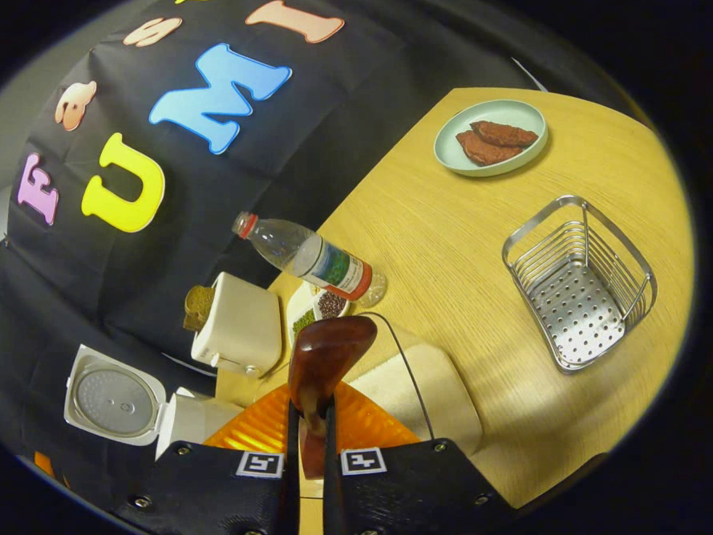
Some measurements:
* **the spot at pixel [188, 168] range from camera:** 56.2 centimeters
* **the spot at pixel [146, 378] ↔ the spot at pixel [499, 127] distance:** 83.8 centimeters
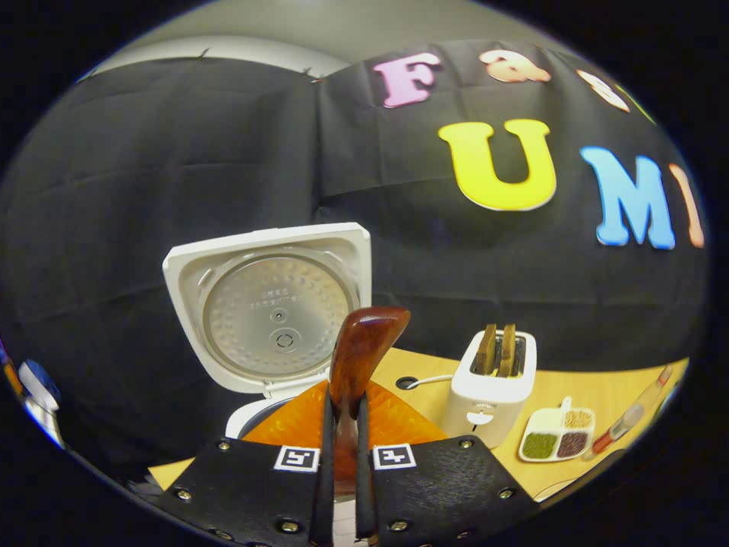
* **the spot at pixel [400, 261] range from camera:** 78.5 centimeters
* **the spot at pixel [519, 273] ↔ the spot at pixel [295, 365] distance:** 61.1 centimeters
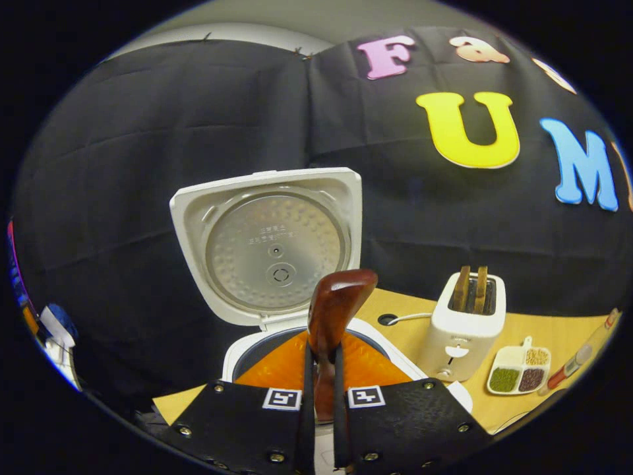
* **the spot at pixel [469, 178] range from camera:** 50.1 centimeters
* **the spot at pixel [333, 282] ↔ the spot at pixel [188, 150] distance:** 80.2 centimeters
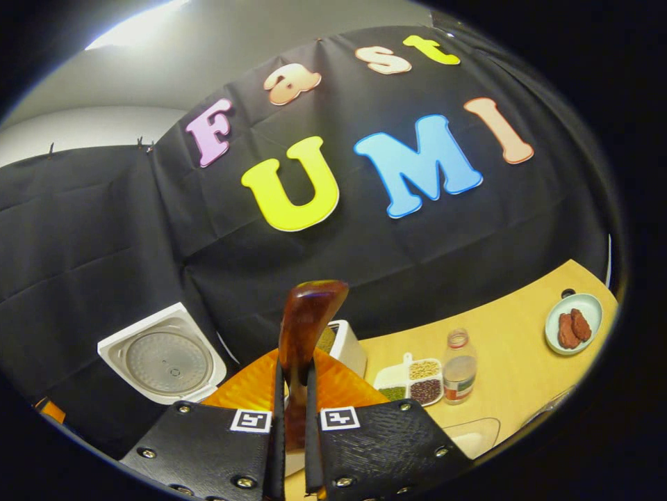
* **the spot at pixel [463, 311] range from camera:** 66.4 centimeters
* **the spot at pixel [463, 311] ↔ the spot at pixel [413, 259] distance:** 29.3 centimeters
